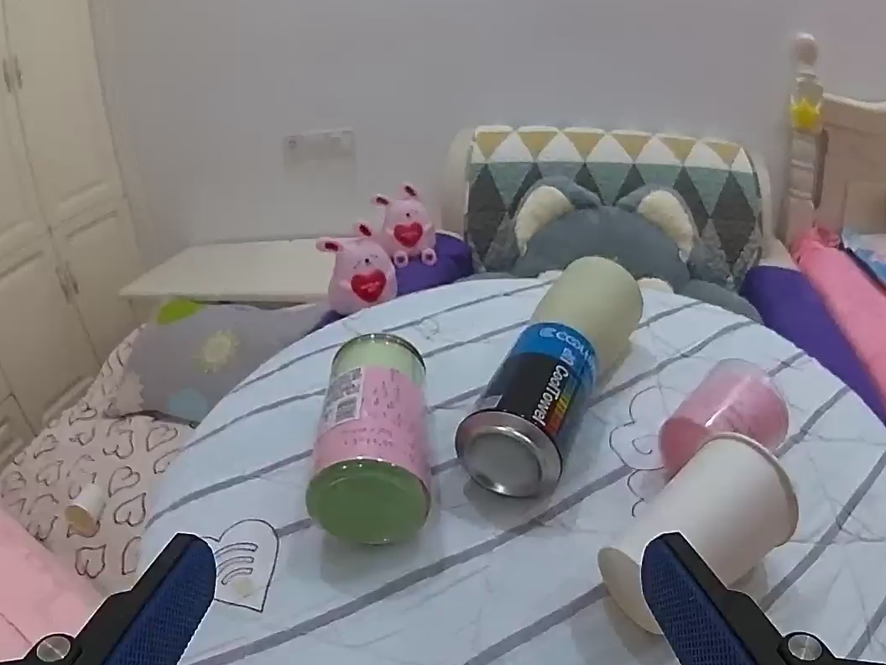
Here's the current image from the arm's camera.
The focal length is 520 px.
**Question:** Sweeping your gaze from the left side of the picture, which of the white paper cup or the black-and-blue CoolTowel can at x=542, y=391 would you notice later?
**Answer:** the white paper cup

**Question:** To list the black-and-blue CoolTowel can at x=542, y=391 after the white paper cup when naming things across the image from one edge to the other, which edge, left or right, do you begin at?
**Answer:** right

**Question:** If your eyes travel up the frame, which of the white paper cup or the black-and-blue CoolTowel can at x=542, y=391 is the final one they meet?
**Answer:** the black-and-blue CoolTowel can

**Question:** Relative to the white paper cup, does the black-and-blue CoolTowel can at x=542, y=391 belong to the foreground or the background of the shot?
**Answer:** the background

